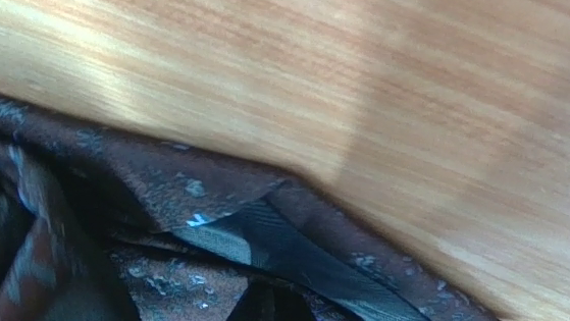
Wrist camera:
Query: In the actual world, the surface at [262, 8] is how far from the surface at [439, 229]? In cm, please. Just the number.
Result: 4.7
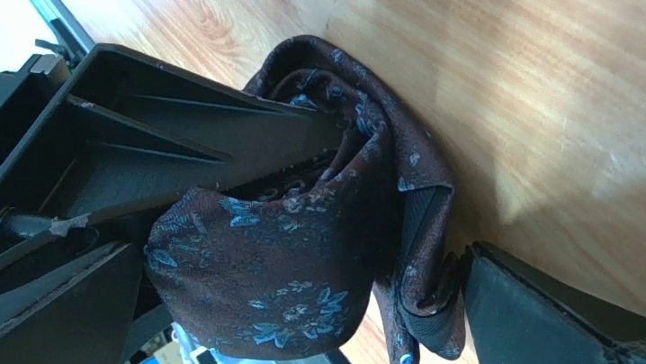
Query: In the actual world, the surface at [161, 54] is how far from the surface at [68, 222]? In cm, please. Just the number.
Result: 22.1
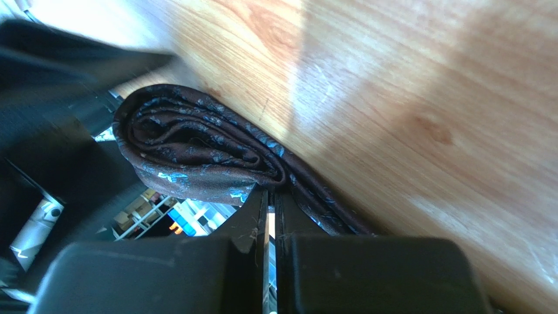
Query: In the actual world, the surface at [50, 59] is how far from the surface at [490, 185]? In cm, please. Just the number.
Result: 17.3
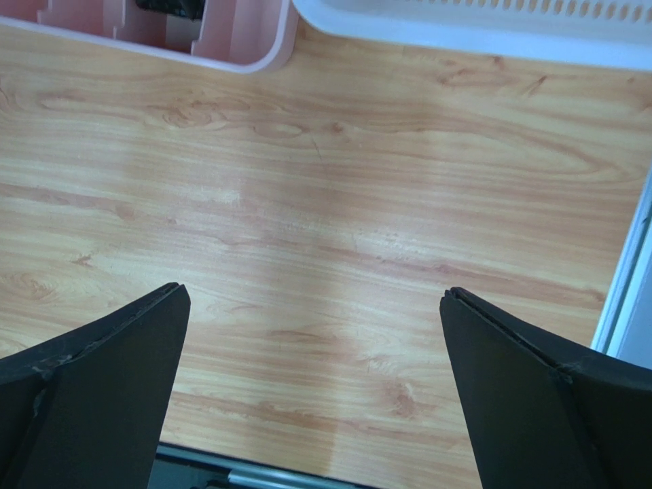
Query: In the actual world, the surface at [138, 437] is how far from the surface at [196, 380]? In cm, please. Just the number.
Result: 38.4
